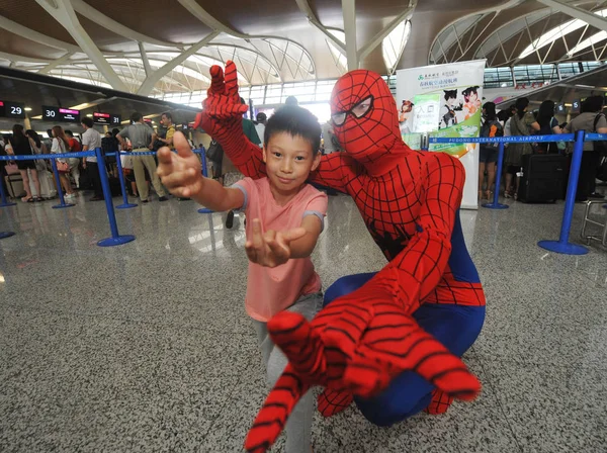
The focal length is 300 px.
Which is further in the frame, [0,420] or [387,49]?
[387,49]

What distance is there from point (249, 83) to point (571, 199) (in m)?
37.4

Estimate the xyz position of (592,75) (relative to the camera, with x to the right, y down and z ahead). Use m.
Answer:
(9.00, -4.71, 9.48)

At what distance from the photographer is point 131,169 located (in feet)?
27.3

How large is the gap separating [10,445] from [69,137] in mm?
9042

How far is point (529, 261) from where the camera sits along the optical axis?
109 inches

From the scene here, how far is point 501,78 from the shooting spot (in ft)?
80.4

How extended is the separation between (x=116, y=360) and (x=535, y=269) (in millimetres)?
3121

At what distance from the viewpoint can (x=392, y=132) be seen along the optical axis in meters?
1.00

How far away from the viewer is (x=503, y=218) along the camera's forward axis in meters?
4.49

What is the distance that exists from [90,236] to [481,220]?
5402 mm

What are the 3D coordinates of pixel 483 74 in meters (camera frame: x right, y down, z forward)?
(2.77, -2.35, 4.69)

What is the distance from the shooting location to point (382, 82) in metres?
1.01

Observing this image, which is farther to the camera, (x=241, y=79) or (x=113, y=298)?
(x=241, y=79)

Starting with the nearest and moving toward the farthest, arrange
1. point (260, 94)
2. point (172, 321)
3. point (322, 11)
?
point (172, 321), point (322, 11), point (260, 94)

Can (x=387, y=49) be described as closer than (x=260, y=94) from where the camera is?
Yes

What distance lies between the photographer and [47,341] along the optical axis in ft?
5.74

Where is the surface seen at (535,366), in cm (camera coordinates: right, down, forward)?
(108, 65, 142)

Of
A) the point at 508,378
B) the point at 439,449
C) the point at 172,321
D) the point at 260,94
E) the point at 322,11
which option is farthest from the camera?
the point at 260,94

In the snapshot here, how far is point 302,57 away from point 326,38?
700cm

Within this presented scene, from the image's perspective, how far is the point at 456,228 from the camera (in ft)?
3.62

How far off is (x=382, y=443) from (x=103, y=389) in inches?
47.3

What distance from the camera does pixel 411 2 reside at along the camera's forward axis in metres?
15.7
